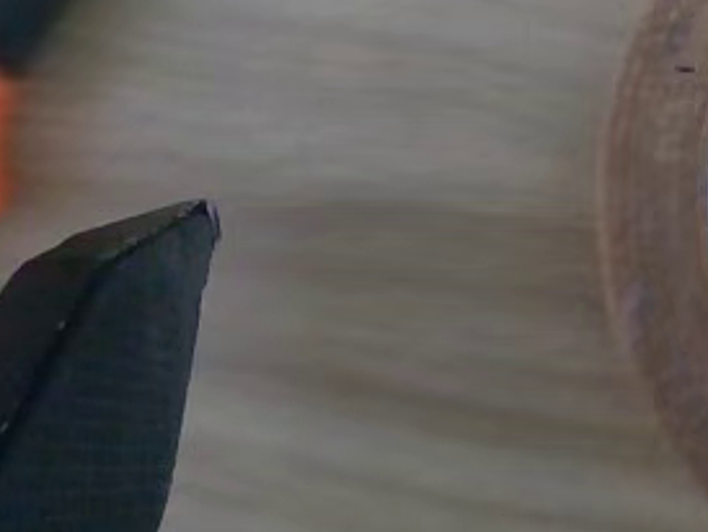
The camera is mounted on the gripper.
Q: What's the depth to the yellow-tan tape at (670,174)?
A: 4 inches
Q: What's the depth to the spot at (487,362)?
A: 5 inches
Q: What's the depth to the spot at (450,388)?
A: 5 inches
